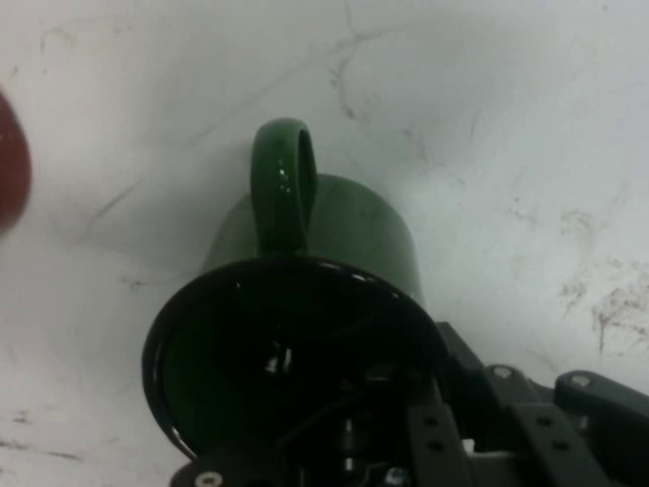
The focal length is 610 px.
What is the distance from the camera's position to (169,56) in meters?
0.262

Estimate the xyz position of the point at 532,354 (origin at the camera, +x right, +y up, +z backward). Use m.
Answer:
(0.102, -0.055, -0.304)

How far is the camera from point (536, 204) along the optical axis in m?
0.276

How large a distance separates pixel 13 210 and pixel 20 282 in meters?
0.046

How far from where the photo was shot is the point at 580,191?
0.892 feet

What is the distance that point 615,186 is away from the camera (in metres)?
0.270

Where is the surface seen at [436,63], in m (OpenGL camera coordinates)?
(0.046, 0.074, -0.256)

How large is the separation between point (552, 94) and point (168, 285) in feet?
0.643

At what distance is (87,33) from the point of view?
259 mm

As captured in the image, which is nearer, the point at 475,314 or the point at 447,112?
the point at 447,112

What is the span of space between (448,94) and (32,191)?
0.648 feet

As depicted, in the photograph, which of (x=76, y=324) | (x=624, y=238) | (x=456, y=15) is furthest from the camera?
(x=76, y=324)

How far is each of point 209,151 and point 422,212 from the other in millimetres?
100

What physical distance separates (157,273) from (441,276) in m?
0.138

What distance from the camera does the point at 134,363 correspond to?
1.060 feet

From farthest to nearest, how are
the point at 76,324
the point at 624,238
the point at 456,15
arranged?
the point at 76,324 > the point at 624,238 > the point at 456,15

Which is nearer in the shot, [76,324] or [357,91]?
[357,91]

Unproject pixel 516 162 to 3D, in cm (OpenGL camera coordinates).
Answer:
(8.4, 3.5, -26.9)

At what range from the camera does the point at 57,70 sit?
0.266 metres

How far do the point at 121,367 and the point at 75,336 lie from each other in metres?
0.028

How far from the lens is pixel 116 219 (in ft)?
0.961

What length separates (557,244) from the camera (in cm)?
28.2
